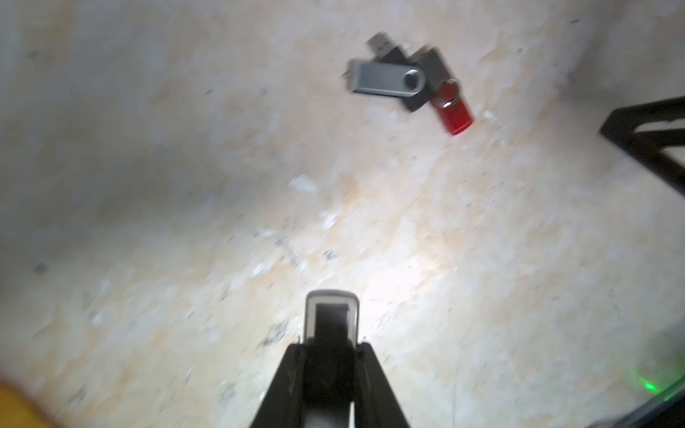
Of the usb flash drive at 331,306 and the black drive at 416,99, the lower depth value goes to the usb flash drive.
For point 349,78 versus point 446,361, the deeper object is point 446,361.
Relative to the camera, point 352,94 sits at a depth of 7.0 in.
Taking depth into account, the black drive at 416,99 and the usb flash drive at 331,306 are 5.9 in apart.
The image puts point 318,268 at a depth of 7.3 in.
Seen from the camera, point 248,141 lies at a depth of 6.8 in.
The vector from point 352,94 to point 349,78 has a length of 0.4 in.
The range from the camera to point 40,267 is 6.4 in.
